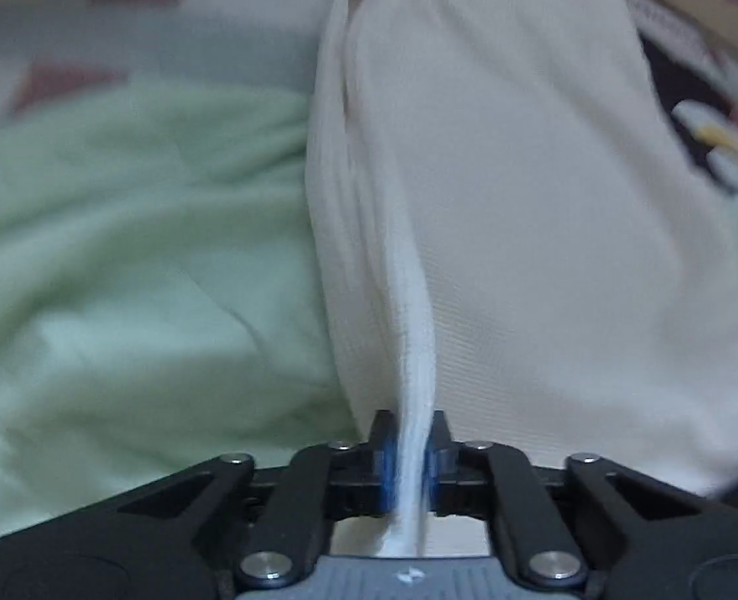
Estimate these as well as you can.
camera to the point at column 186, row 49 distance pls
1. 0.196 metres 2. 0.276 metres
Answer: 2.
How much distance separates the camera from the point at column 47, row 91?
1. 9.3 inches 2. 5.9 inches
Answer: 1.
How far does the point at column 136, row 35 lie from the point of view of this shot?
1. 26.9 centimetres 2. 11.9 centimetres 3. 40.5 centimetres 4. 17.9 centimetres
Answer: 1.
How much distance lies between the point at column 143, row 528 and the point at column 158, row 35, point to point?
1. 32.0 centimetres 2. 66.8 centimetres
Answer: 1.
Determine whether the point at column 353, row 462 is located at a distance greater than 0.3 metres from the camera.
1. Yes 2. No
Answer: 2.
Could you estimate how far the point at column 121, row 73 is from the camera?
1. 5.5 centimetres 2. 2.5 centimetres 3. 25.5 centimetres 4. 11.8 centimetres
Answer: 3.
